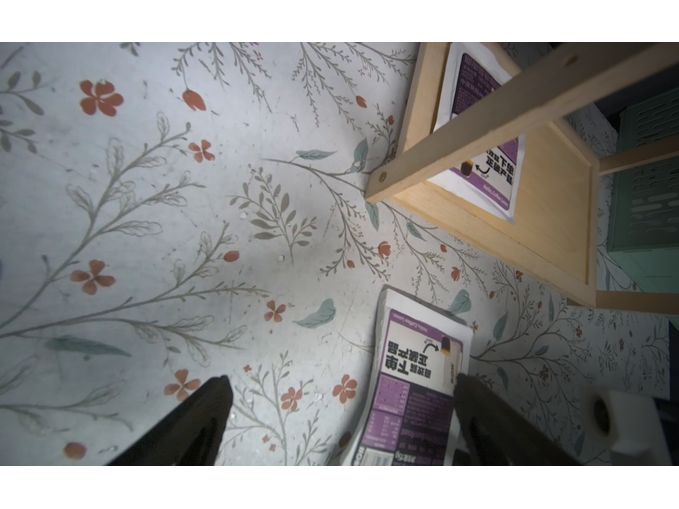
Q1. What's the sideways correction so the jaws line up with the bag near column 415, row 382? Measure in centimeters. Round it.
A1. Right 6 centimetres.

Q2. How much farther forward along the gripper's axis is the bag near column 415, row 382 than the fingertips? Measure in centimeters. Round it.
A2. 6 centimetres.

